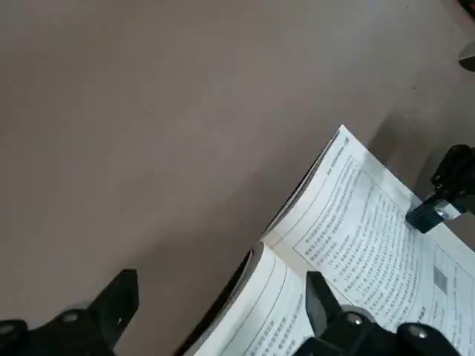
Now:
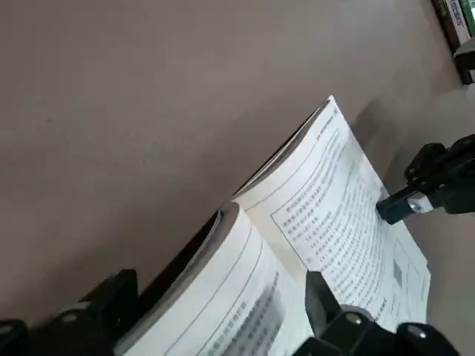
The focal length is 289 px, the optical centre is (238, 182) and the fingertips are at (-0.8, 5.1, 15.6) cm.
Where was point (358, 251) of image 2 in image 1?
[384, 266]
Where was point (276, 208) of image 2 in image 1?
[296, 241]
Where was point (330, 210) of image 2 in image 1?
[348, 234]
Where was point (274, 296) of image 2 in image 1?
[300, 313]
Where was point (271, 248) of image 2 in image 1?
[295, 273]
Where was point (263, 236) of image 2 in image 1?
[288, 265]
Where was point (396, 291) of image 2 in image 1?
[439, 297]
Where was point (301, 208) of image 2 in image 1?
[319, 237]
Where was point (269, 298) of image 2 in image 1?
[294, 315]
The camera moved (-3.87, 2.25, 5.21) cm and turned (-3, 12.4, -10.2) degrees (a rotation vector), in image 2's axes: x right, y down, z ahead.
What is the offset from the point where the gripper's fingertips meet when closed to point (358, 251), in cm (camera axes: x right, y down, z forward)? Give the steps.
Match in image 1: (384, 266)
Lens distortion: small
Without the rotation = (384, 266) rotated by (3, -12.4, 10.2) degrees = (297, 261)
Parallax in x = 297 - 358 = -61 px
Pixels from centre = 297 - 238 = 59 px
Depth = (focal length * move right - pixels from centre * move ahead) / parallax = (289 * (-3.87) - 59 * 5.21) / (-61) = (-1118.43 - 307.39) / (-61) = -1425.82 / (-61) = 23.4 cm
Right of the camera = (x - centre x) * depth / focal length = (358 - 238) * 23.4 / 289 = 9.7 cm
Down from the camera = (y - centre y) * depth / focal length = (251 - 182) * 23.4 / 289 = 5.6 cm
From the fingertips = (right, down, depth) - fingertips = (9.7, 5.6, 23.4) - (-0.8, 5.1, 15.6) = (10.5, 0.5, 7.8) cm
If I closed now, would that point be between the fingertips? no
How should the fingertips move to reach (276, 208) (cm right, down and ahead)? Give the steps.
Match in image 1: (296, 241)
Lens distortion: small
Without the rotation = (296, 241) rotated by (3, -12.4, 10.2) degrees = (223, 228)
Parallax in x = 223 - 276 = -53 px
Pixels from centre = 223 - 238 = -15 px
Depth = (focal length * move right - pixels from centre * move ahead) / parallax = (289 * (-3.87) - (-15) * 5.21) / (-53) = (-1118.43 - (-78.15)) / (-53) = -1040.28 / (-53) = 19.6 cm
Right of the camera = (x - centre x) * depth / focal length = (276 - 238) * 19.6 / 289 = 2.6 cm
Down from the camera = (y - centre y) * depth / focal length = (208 - 182) * 19.6 / 289 = 1.8 cm
From the fingertips = (right, down, depth) - fingertips = (2.6, 1.8, 19.6) - (-0.8, 5.1, 15.6) = (3.4, -3.3, 4.0) cm
If I closed now, would that point be between the fingertips? no
